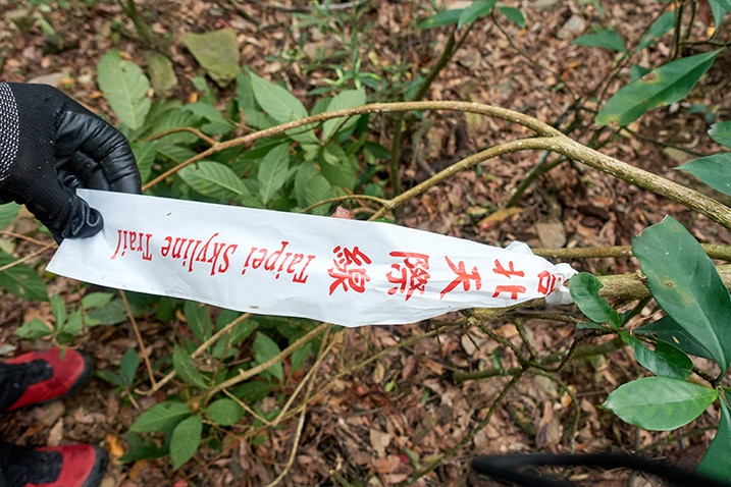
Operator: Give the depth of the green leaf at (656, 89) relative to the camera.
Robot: 22.9 inches
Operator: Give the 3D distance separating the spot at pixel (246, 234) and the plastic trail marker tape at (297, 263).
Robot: 1.9 inches
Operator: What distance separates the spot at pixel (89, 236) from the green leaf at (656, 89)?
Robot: 20.1 inches
